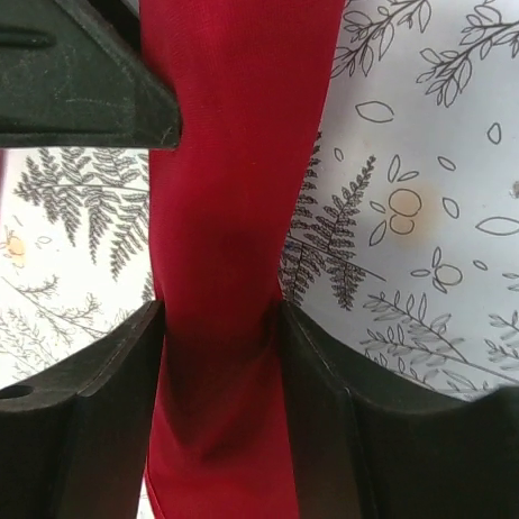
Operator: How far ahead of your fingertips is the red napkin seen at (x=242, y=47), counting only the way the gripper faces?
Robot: Approximately 0.7 in.
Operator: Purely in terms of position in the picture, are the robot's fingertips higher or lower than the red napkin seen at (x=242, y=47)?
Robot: Lower.
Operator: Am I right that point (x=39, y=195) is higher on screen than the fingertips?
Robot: Yes.
